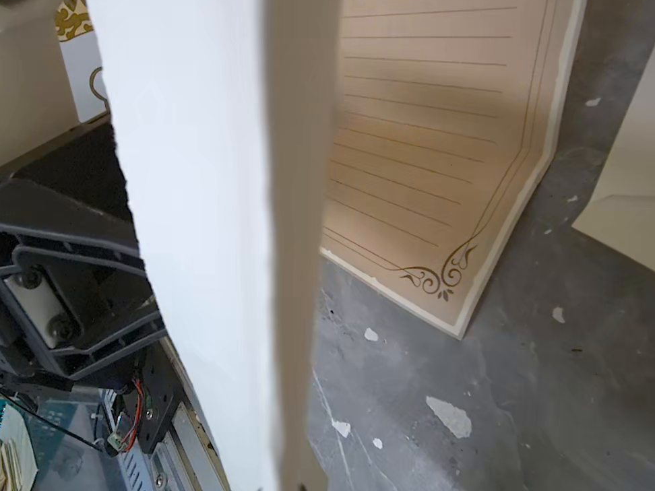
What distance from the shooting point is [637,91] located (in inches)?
8.62

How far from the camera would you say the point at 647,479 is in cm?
18.1

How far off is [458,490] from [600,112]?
0.578 ft

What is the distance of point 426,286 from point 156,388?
0.279 metres

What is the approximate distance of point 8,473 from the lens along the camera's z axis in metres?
0.627

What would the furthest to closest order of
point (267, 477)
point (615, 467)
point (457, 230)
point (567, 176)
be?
point (457, 230) > point (567, 176) > point (615, 467) > point (267, 477)

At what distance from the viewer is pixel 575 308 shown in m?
0.212

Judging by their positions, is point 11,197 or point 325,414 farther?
point 325,414

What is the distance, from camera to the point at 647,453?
0.183 metres

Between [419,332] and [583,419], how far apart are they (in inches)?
3.23

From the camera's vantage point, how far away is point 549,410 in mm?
207

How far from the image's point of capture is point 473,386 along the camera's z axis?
23.1cm

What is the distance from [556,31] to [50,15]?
0.707 ft

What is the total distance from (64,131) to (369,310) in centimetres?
19.1

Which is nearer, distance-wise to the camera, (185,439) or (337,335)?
(337,335)

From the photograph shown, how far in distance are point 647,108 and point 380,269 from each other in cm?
14.2

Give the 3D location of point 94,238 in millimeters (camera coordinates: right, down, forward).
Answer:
(-66, -2, 120)

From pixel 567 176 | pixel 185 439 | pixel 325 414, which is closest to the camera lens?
pixel 567 176

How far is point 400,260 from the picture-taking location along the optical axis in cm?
27.3

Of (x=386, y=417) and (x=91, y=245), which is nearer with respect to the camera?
(x=91, y=245)

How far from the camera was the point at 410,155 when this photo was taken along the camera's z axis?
0.959 ft

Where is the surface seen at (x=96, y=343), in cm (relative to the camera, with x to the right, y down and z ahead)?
(-7.6, 3.0, 14.1)

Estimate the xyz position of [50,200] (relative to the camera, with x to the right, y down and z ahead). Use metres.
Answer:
(-0.083, -0.013, 0.126)
